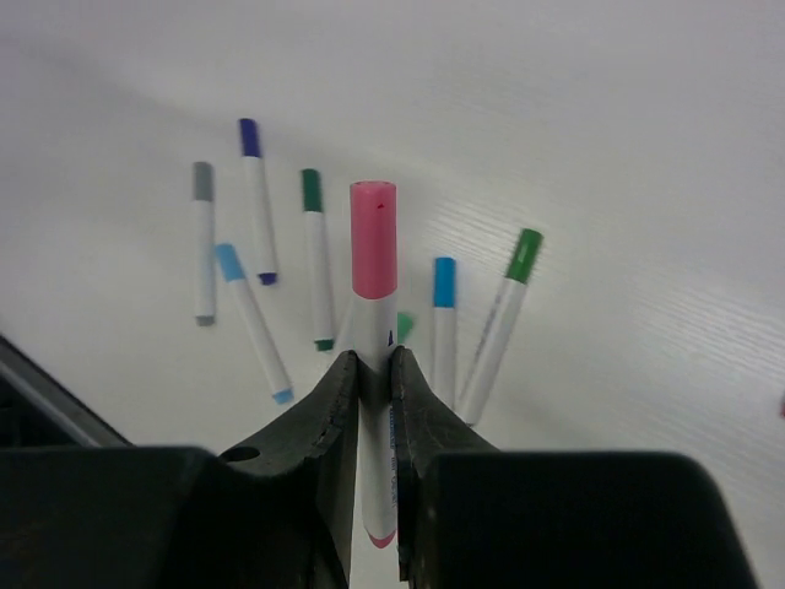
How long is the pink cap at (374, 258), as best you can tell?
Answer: About 3.0 centimetres.
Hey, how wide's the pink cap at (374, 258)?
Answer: I'd estimate 1.1 centimetres.
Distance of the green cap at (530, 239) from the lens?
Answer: That's 27.8 centimetres.
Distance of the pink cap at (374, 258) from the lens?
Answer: Depth: 12.3 centimetres.
